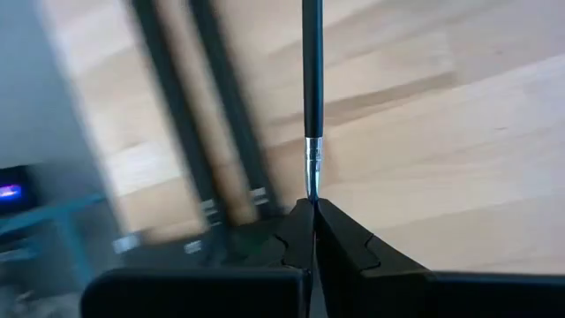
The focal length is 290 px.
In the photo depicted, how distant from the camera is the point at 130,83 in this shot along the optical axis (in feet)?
0.94

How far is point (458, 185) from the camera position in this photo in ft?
0.72

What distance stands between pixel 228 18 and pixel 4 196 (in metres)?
1.60

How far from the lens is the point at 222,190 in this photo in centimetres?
27.9

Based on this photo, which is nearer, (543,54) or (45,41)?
(543,54)

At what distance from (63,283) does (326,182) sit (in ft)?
5.18

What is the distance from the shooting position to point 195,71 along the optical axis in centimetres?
26.6

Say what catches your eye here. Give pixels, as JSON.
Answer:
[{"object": "thin dark paintbrush", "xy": [311, 97]}]

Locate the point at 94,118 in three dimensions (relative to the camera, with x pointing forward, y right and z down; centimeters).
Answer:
(30.8, -20.7, -4.7)

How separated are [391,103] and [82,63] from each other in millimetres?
312

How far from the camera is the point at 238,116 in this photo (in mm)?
247

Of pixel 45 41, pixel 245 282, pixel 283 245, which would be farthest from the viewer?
pixel 45 41

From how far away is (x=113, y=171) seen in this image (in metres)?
0.32

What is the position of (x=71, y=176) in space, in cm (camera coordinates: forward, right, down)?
(133.5, -101.0, 6.8)

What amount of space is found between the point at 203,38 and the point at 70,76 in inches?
6.83

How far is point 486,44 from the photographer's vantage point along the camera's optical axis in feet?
0.65

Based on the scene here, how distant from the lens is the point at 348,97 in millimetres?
232

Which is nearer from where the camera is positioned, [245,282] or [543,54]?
[245,282]
